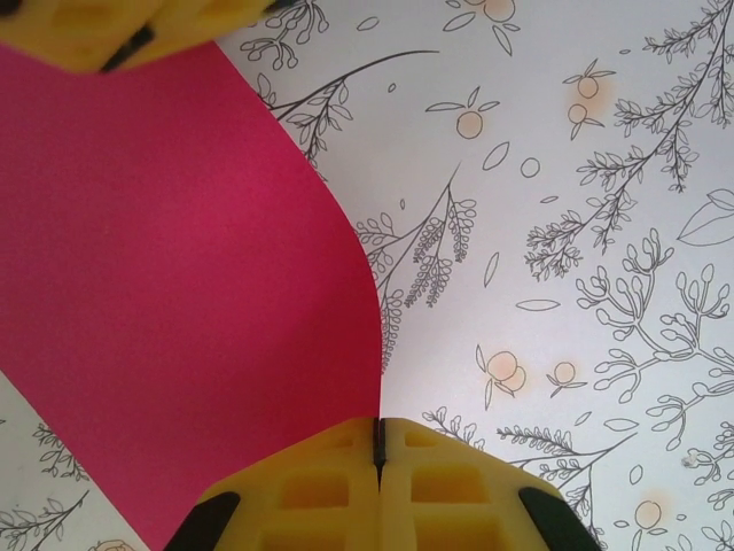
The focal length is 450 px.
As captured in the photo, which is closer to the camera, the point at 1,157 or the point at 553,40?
the point at 1,157

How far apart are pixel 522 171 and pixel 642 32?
6.0 centimetres

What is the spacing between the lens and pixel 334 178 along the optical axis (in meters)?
0.13

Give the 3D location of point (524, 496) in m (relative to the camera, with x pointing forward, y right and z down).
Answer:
(0.062, 0.021, 0.031)

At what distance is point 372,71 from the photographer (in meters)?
0.13

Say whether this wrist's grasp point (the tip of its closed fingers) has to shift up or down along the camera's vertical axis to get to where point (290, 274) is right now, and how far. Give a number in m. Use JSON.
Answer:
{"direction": "up", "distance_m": 0.035}

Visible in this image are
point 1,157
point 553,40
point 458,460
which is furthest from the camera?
point 553,40

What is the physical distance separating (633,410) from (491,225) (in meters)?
0.07

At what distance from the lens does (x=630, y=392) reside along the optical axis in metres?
0.14

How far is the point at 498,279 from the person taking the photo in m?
0.14

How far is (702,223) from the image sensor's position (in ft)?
0.47

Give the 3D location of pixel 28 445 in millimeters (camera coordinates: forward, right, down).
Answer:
(121, -94, 47)

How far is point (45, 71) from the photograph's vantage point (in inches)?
4.47

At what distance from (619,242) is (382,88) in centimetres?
8.8

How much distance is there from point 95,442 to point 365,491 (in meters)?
0.10

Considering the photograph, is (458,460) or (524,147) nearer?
(458,460)

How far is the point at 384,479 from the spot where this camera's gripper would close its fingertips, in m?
0.03

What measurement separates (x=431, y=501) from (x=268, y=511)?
0.03m

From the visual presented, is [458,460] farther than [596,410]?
No

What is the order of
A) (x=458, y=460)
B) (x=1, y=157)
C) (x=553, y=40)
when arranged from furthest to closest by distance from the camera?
(x=553, y=40)
(x=1, y=157)
(x=458, y=460)

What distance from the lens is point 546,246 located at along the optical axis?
0.14 metres

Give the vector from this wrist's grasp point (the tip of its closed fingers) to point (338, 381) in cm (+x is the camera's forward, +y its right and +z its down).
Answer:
(3.6, -1.1, -0.4)

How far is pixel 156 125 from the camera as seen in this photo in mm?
118

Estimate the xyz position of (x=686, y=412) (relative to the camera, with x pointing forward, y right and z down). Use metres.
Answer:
(0.143, 0.102, 0.044)

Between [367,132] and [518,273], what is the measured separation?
0.06m

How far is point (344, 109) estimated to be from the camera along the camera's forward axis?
13.0 centimetres

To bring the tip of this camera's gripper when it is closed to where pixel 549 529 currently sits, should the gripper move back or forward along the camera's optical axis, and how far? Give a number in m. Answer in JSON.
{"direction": "back", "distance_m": 0.039}
